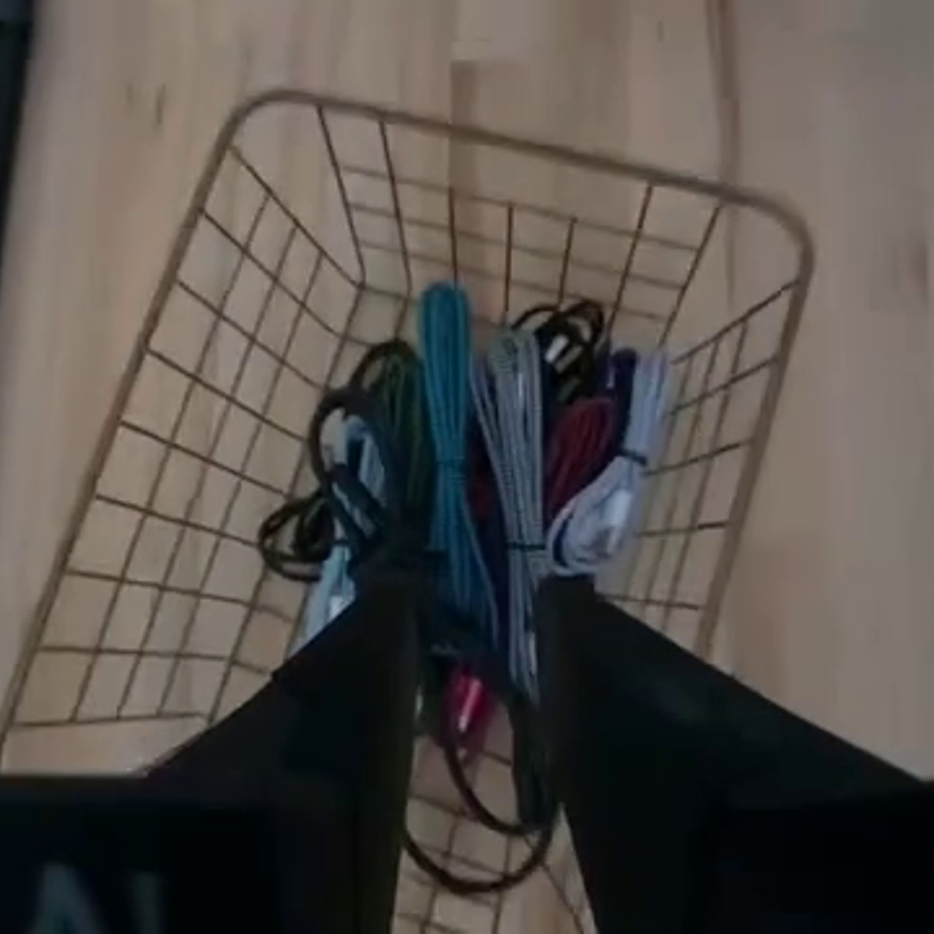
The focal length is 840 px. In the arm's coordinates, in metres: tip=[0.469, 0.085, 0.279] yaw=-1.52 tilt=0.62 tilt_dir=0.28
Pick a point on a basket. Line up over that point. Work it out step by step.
Basket: at (364, 203)
Where the gripper would land: (538, 670)
Gap right in the image ≈ -0.081 m
Gap up in the image ≈ 0.239 m
Image right, in the arm's axes = (cos(yaw), sin(yaw)) = (cos(-1.52), sin(-1.52)) = (0.051, -0.999)
Image up, in the arm's axes = (-sin(yaw), cos(yaw)) = (0.999, 0.051)
Move = gap right × image right + gap up × image up = -0.081 × (0.051, -0.999) + 0.239 × (0.999, 0.051) = (0.235, 0.093) m
Target = tip + move = (0.469, 0.085) + (0.235, 0.093) = (0.704, 0.178) m
Length of the move = √(0.235² + 0.093²) = 0.253 m
Lined up already (within 0.02 m)? 0.253 ≥ 0.02, so no
